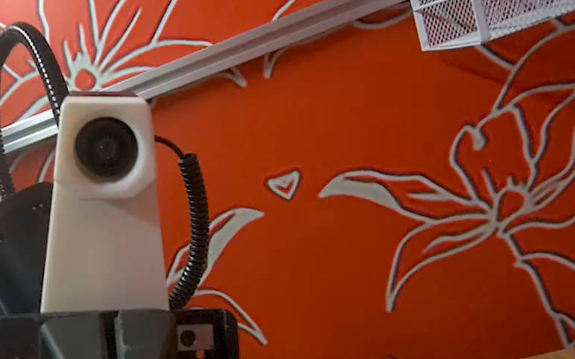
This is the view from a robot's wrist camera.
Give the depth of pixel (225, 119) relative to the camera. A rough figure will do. Approx. 641 mm
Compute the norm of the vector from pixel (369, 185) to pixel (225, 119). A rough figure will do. Approx. 195 mm
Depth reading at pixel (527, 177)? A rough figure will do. Approx. 685 mm
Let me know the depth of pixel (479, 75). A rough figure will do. Approx. 660 mm
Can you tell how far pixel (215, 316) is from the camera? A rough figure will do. Approx. 173 mm
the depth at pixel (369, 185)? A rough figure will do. Approx. 670 mm
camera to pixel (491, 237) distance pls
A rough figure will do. Approx. 693 mm
